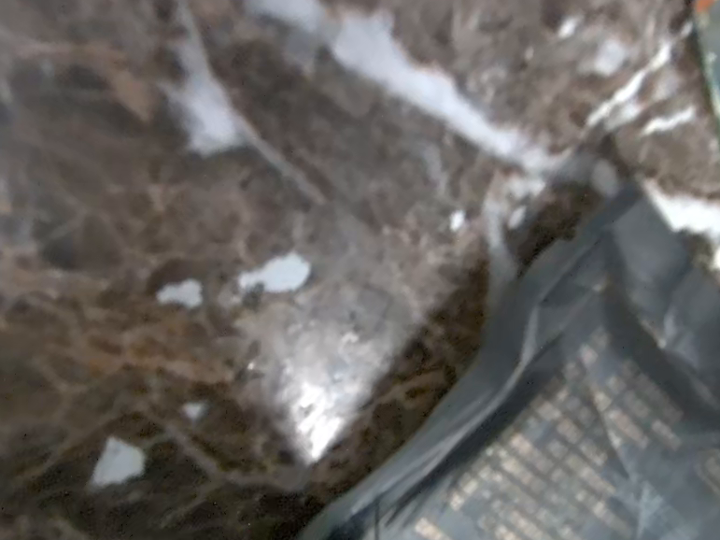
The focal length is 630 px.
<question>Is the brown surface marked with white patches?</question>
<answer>Yes, the brown surface has several white patches on it.</answer>
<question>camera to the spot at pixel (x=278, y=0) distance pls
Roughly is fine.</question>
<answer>67 mm</answer>
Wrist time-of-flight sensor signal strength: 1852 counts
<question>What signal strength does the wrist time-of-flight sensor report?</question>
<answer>The wrist time-of-flight sensor reports a signal strength of 1852 counts.</answer>
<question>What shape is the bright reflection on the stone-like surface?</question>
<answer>Roughly a downward-pointing triangle</answer>
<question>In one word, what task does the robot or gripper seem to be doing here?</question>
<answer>Grasping</answer>
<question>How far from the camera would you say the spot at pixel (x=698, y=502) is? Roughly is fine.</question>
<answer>110 mm</answer>
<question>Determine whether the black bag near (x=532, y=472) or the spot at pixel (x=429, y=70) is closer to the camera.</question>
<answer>The spot at pixel (x=429, y=70)</answer>
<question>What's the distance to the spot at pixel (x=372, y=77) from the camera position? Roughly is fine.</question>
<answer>73 mm</answer>
